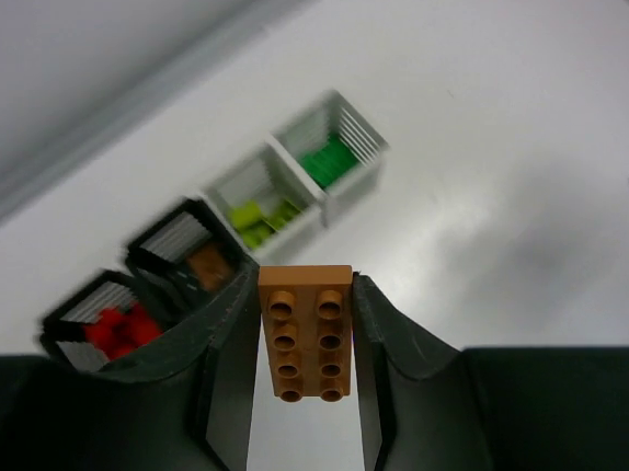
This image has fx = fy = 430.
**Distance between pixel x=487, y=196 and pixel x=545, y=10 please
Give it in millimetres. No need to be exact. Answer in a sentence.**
It's about 276 mm.

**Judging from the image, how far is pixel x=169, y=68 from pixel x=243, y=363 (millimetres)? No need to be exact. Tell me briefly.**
approx 519 mm

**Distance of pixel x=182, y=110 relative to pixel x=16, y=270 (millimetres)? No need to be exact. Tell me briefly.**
~255 mm

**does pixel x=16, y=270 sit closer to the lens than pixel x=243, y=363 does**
No

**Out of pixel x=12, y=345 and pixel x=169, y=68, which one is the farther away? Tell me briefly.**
Farther: pixel x=169, y=68

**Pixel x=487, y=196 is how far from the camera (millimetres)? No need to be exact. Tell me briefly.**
About 475 mm.

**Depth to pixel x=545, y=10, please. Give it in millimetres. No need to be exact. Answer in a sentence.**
The camera is 538 mm from pixel x=545, y=10.

